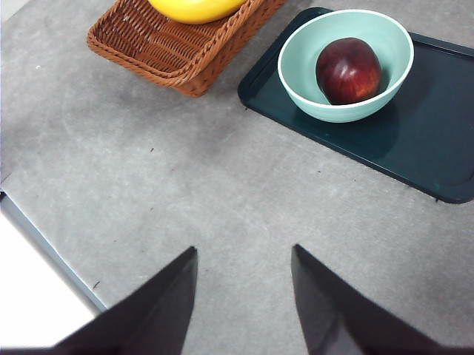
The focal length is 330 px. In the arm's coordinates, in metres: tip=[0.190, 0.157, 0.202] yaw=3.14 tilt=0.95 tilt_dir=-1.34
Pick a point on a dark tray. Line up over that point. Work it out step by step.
Dark tray: pixel (417, 140)
Spot straight below the gripper: (310, 324)
Gap right in the image ≈ 0.116 m
Gap up in the image ≈ 0.155 m
Image right, in the arm's axes = (cos(yaw), sin(yaw)) = (cos(3.14), sin(3.14)) = (-1.000, 0.002)
Image up, in the arm's axes = (-sin(yaw), cos(yaw)) = (-0.002, -1.000)
Move = gap right × image right + gap up × image up = 0.116 × (-1.000, 0.002) + 0.155 × (-0.002, -1.000) = (-0.116, -0.155) m
Goal = tip + move = (0.190, 0.157) + (-0.116, -0.155) = (0.074, 0.002) m
Distance to move = √((-0.116)² + (-0.155)²) = 0.194 m
Lined up already (within 0.02 m)? 0.194 ≥ 0.02, so no
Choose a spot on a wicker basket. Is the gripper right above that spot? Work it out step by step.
Wicker basket: pixel (201, 58)
Spot straight below the gripper: (310, 324)
Gap right in the image ≈ -0.078 m
Gap up in the image ≈ 0.252 m
Image right, in the arm's axes = (cos(yaw), sin(yaw)) = (cos(3.14), sin(3.14)) = (-1.000, 0.002)
Image up, in the arm's axes = (-sin(yaw), cos(yaw)) = (-0.002, -1.000)
Move = gap right × image right + gap up × image up = -0.078 × (-1.000, 0.002) + 0.252 × (-0.002, -1.000) = (0.077, -0.252) m
Goal = tip + move = (0.190, 0.157) + (0.077, -0.252) = (0.267, -0.095) m
Distance to move = √(0.077² + (-0.252)²) = 0.264 m
Lined up (within 0.02 m)? 0.264 ≥ 0.02, so no
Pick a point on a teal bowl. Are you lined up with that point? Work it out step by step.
Teal bowl: pixel (387, 37)
Spot straight below the gripper: (310, 324)
Gap right in the image ≈ 0.105 m
Gap up in the image ≈ 0.241 m
Image right, in the arm's axes = (cos(yaw), sin(yaw)) = (cos(3.14), sin(3.14)) = (-1.000, 0.002)
Image up, in the arm's axes = (-sin(yaw), cos(yaw)) = (-0.002, -1.000)
Move = gap right × image right + gap up × image up = 0.105 × (-1.000, 0.002) + 0.241 × (-0.002, -1.000) = (-0.105, -0.241) m
Goal = tip + move = (0.190, 0.157) + (-0.105, -0.241) = (0.085, -0.084) m
Distance to move = √((-0.105)² + (-0.241)²) = 0.263 m
Lined up (within 0.02 m)? 0.263 ≥ 0.02, so no
